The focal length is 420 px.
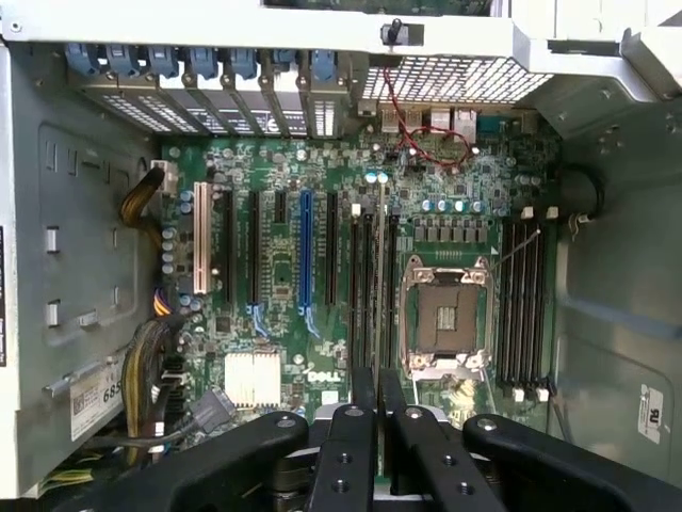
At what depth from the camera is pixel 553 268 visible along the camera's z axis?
1.141ft

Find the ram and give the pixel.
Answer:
(382, 277)

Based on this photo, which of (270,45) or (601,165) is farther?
(601,165)

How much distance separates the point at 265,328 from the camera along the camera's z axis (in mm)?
342

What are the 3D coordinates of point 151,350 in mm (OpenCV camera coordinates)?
(-119, 57, 264)

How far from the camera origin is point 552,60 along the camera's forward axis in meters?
0.204

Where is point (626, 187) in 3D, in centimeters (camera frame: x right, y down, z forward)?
(18.8, -4.8, 27.2)

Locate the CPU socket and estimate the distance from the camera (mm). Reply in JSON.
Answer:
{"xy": [444, 317], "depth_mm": 348}

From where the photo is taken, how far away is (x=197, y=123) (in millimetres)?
297

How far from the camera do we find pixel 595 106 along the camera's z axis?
243 mm

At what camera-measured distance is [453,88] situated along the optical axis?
0.861ft

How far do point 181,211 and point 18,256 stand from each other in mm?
146

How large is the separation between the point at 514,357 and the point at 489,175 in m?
0.154

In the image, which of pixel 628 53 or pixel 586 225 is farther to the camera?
pixel 586 225

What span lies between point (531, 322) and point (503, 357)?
3.7cm

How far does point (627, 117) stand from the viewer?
24.1 centimetres

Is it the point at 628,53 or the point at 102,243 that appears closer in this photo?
the point at 628,53

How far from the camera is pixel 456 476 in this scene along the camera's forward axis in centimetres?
7.7

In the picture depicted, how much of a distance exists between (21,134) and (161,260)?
0.158 meters
